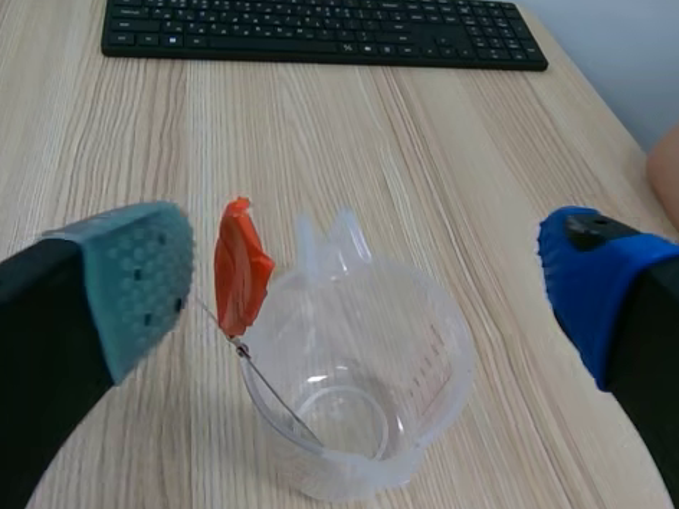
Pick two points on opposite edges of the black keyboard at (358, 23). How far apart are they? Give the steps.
True size ~ 40.6 cm
Edges: (106, 15), (529, 29)
Size in the image = sqrt((529 - 106)**2 + (29 - 15)**2) = 423 px
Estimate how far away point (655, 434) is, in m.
0.09
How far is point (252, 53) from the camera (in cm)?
48.9
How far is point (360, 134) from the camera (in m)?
0.45
